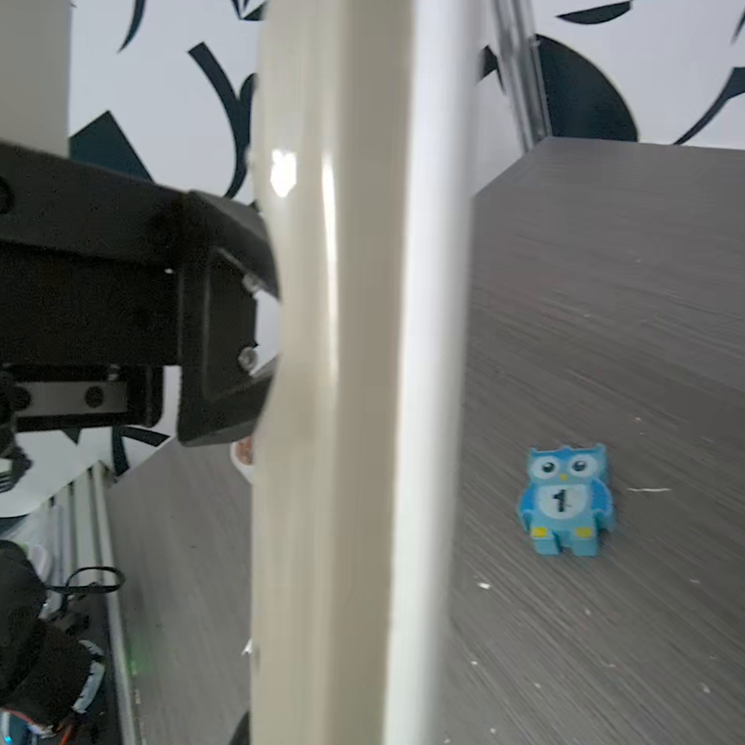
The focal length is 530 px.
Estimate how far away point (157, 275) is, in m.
0.149
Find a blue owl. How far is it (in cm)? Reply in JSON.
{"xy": [565, 503], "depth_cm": 32.9}
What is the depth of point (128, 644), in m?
0.458
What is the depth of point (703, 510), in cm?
30.7
